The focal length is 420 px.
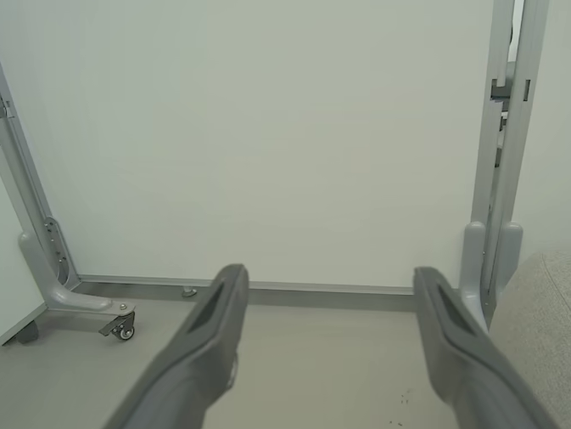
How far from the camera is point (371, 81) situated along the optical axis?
0.747 m

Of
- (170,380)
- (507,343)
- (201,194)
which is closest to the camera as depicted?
(170,380)

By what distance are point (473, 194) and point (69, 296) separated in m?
0.889

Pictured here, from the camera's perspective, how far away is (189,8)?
0.772 metres

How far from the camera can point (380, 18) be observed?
2.318 ft

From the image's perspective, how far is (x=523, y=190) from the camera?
74.7 cm

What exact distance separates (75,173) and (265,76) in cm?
49.2

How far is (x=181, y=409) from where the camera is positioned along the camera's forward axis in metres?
0.071

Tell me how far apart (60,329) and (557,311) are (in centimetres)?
104.5

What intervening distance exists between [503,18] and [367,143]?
296mm

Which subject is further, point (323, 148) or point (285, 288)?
point (285, 288)

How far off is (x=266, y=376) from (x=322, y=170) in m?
0.416

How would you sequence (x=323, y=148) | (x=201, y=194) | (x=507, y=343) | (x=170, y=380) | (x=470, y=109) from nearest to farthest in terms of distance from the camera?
(x=170, y=380), (x=507, y=343), (x=470, y=109), (x=323, y=148), (x=201, y=194)

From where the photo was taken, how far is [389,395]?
2.306 ft

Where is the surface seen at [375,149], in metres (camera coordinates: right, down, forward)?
(0.172, -0.121, 0.789)

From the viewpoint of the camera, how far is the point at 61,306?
0.946 meters

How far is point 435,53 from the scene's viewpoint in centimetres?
70.5

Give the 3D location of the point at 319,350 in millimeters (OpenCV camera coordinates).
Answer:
(70, 280, 835)

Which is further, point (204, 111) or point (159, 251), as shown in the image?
point (159, 251)

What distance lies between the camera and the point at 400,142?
772mm

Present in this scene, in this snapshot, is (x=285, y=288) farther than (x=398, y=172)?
Yes

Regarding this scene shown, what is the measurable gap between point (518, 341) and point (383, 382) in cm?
35.7

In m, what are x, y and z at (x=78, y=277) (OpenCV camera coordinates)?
(-0.525, 0.162, 1.082)
